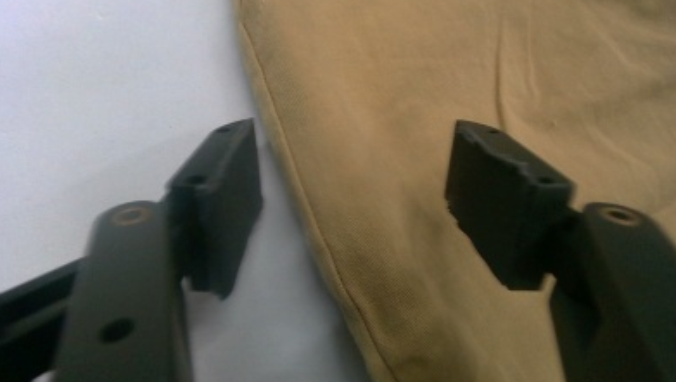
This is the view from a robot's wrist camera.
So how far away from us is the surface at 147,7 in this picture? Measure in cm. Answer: 11.4 cm
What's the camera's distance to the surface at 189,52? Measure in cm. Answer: 11.3 cm
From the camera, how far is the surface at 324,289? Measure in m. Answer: 0.098 m
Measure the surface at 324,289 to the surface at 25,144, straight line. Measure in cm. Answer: 8.5 cm
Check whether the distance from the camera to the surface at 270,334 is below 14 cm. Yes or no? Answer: Yes
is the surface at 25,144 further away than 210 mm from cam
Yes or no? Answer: No
